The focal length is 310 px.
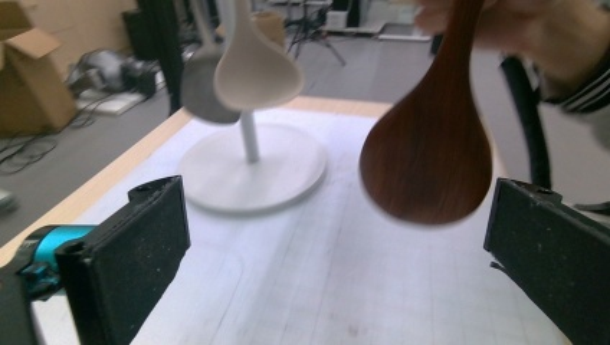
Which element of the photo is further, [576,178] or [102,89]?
[102,89]

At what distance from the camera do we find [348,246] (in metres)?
0.329

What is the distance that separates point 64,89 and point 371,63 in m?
2.235

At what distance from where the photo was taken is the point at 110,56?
2.115 metres

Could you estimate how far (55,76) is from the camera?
1.819 metres

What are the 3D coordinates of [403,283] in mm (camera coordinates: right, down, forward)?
(92, 105, 291)

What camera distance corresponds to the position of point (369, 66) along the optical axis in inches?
103.13

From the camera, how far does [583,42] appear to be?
214 millimetres

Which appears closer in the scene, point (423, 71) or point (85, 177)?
point (85, 177)

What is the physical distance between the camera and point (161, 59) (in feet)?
4.339

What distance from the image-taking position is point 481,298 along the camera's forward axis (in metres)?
0.277

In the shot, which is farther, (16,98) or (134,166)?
(16,98)

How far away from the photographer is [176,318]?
271 millimetres

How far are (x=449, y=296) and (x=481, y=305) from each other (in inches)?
1.03

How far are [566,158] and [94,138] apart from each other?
2481 millimetres

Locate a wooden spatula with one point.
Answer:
(429, 154)

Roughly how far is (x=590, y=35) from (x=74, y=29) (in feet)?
10.109

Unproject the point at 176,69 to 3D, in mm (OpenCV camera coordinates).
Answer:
(-558, -444, 1345)
